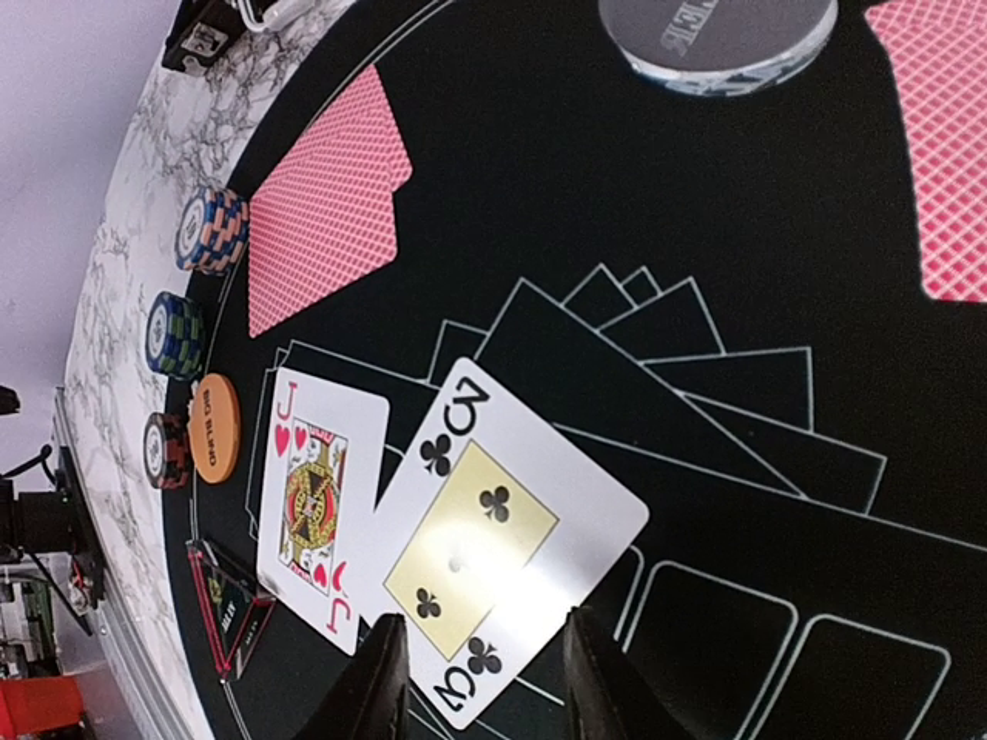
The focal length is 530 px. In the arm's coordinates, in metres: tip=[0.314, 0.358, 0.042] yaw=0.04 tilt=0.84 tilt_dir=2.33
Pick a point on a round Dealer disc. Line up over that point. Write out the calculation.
Round Dealer disc: at (700, 47)
Where the gripper would land: (556, 600)
Error right in the image ≈ 0.048 m
Error up in the image ≈ 0.122 m
Image right, in the arm's axes = (cos(yaw), sin(yaw)) = (cos(0.04), sin(0.04)) = (0.999, 0.040)
Image up, in the arm's axes = (-sin(yaw), cos(yaw)) = (-0.040, 0.999)
Move = error right · image right + error up · image up = 0.048 · (0.999, 0.040) + 0.122 · (-0.040, 0.999) = (0.043, 0.124) m
Target = tip + move = (0.314, 0.358) + (0.043, 0.124) = (0.357, 0.482) m
Distance to move = √(0.043² + 0.124²) = 0.131 m
Lined up before the move (within 0.02 m)? 0.131 ≥ 0.02, so no
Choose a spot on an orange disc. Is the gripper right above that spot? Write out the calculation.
Orange disc: at (213, 427)
Where the gripper would land: (556, 600)
Error right in the image ≈ -0.163 m
Error up in the image ≈ 0.044 m
Image right, in the arm's axes = (cos(yaw), sin(yaw)) = (cos(0.04), sin(0.04)) = (0.999, 0.040)
Image up, in the arm's axes = (-sin(yaw), cos(yaw)) = (-0.040, 0.999)
Move = error right · image right + error up · image up = -0.163 · (0.999, 0.040) + 0.044 · (-0.040, 0.999) = (-0.165, 0.037) m
Target = tip + move = (0.314, 0.358) + (-0.165, 0.037) = (0.149, 0.395) m
Distance to move = √((-0.165)² + 0.037²) = 0.169 m
Lined up (within 0.02 m)? 0.169 ≥ 0.02, so no
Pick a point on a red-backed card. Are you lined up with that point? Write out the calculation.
Red-backed card: at (324, 235)
Where the gripper would land: (556, 600)
Error right in the image ≈ -0.088 m
Error up in the image ≈ 0.112 m
Image right, in the arm's axes = (cos(yaw), sin(yaw)) = (cos(0.04), sin(0.04)) = (0.999, 0.040)
Image up, in the arm's axes = (-sin(yaw), cos(yaw)) = (-0.040, 0.999)
Move = error right · image right + error up · image up = -0.088 · (0.999, 0.040) + 0.112 · (-0.040, 0.999) = (-0.092, 0.108) m
Target = tip + move = (0.314, 0.358) + (-0.092, 0.108) = (0.222, 0.466) m
Distance to move = √((-0.092)² + 0.108²) = 0.142 m
Lined up (within 0.02 m)? 0.142 ≥ 0.02, so no
